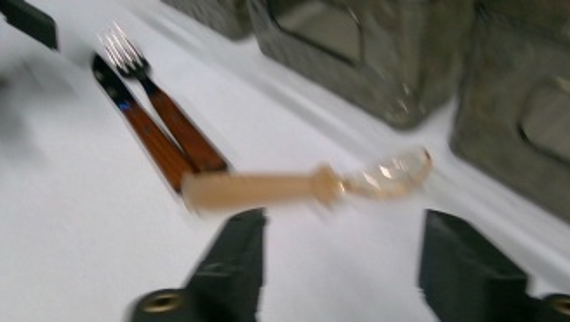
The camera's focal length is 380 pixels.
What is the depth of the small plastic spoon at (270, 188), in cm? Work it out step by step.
Real span: about 13.1 cm
Opposite edges: (183, 198), (430, 170)
Span in pixels = sqrt((430 - 183)^2 + (198 - 170)^2) = 249 px
Distance = focal length * real span / span in pixels = 380 * 13.1 / 249 = 20.0 cm
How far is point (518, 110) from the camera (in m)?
0.154
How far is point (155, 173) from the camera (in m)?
0.233
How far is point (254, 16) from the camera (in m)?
0.263
